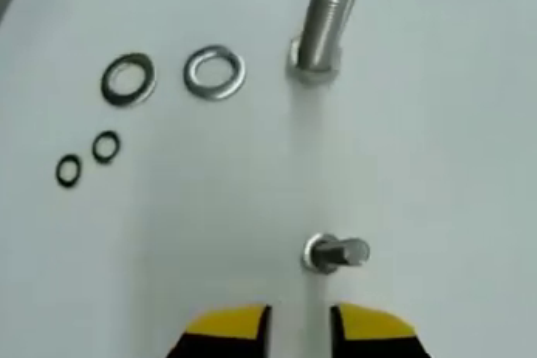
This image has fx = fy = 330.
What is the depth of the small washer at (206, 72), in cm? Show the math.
Real size: about 3.5 cm
Endpoints: (184, 72), (245, 72)
Apparent size = 245 - 184 = 61 px
Distance = focal length * real size / apparent size = 330 * 3.5 / 61 = 18.9 cm
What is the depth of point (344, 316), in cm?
9.6
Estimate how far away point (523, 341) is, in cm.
15.2
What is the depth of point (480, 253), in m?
0.165
